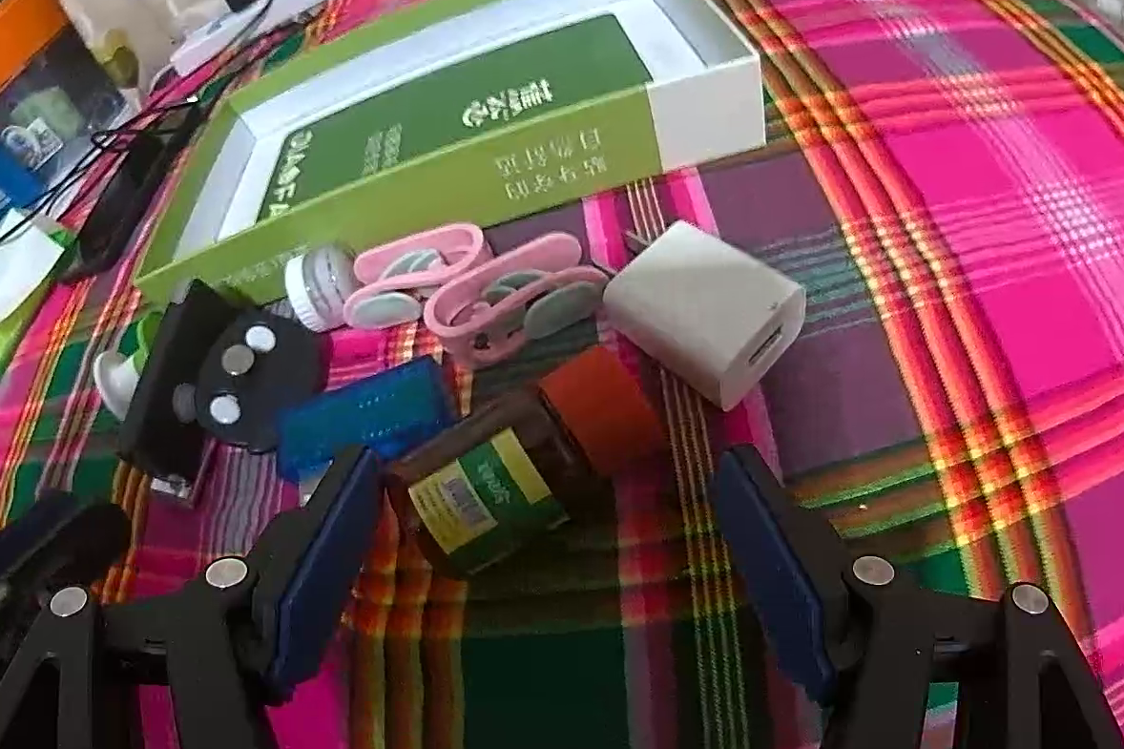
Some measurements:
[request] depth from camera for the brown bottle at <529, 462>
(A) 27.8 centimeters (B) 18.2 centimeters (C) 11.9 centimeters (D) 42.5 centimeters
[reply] C
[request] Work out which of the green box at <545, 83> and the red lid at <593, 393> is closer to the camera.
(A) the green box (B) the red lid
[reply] B
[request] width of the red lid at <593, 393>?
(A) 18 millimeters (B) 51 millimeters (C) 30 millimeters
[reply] A
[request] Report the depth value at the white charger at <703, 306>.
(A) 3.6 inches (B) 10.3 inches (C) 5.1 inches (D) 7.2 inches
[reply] C
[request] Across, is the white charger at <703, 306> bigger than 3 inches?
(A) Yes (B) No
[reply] B
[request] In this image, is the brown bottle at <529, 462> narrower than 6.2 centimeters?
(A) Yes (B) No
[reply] A
